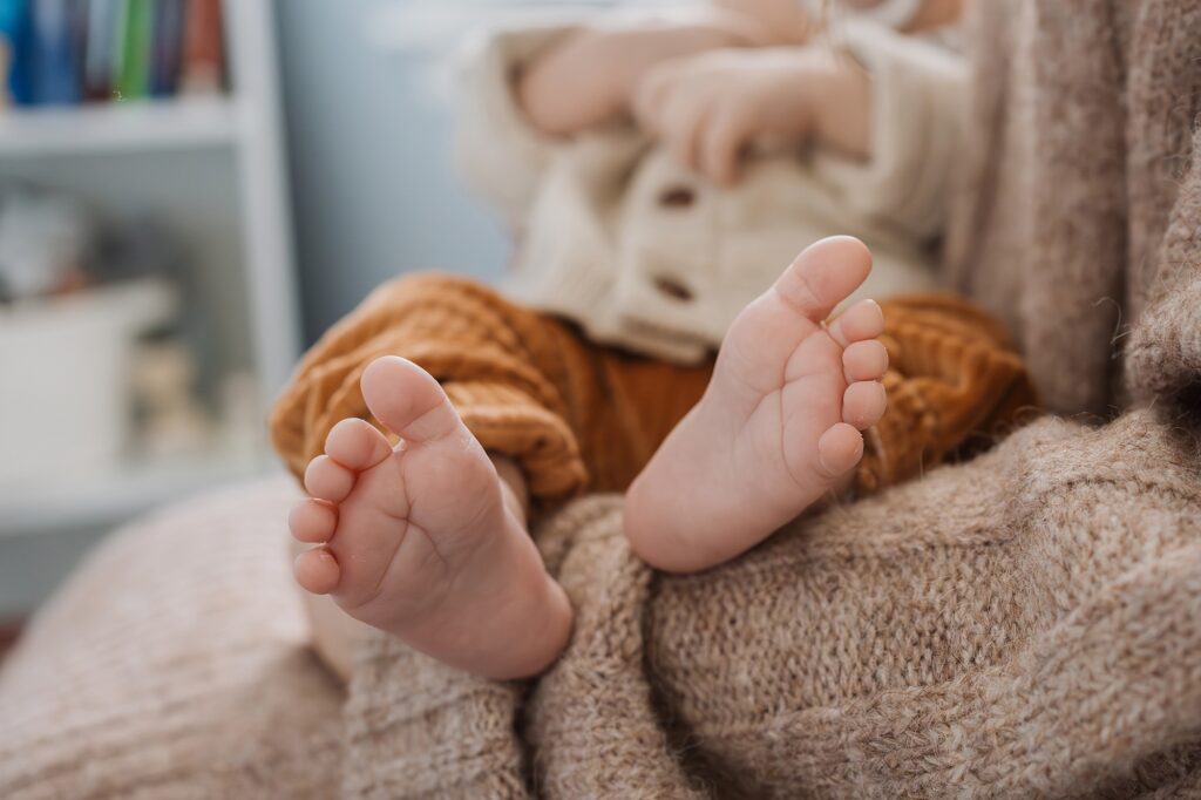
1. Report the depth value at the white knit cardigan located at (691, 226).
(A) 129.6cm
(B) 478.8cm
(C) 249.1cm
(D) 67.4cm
(D)
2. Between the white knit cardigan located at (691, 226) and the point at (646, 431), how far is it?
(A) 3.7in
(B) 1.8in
(A)
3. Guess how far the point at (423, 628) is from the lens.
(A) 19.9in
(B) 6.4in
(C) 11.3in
(A)
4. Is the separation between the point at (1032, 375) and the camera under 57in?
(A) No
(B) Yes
(B)
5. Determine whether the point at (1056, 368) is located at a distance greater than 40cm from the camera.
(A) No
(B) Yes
(B)
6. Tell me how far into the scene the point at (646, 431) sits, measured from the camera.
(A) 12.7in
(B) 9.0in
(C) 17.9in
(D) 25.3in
(D)
